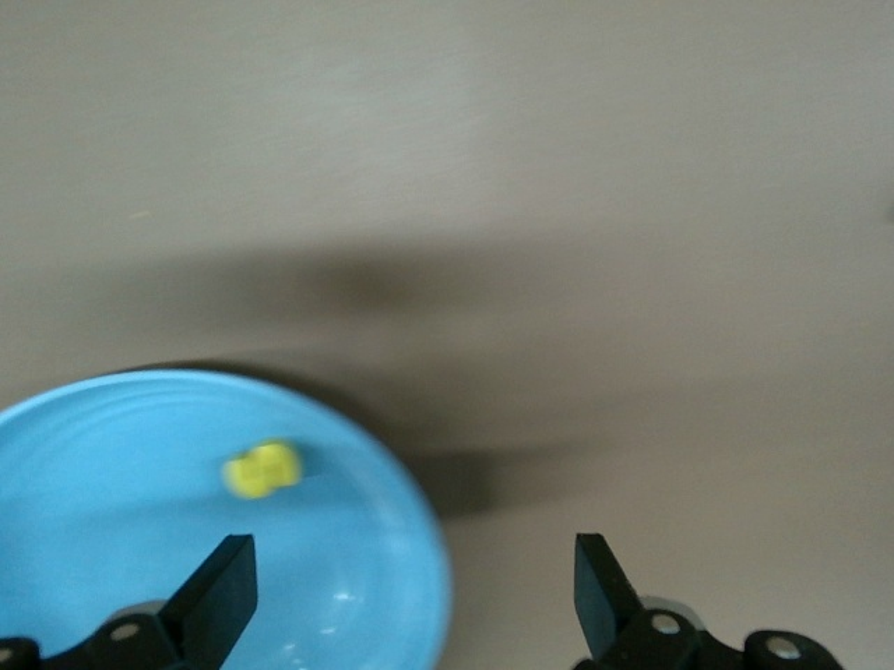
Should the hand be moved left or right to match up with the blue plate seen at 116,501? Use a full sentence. With respect to the fingers, the blue plate seen at 116,501 is located on the left.
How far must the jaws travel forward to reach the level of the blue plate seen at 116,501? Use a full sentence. The remaining forward travel before the fingers are even with the blue plate seen at 116,501 is 4.6 cm.
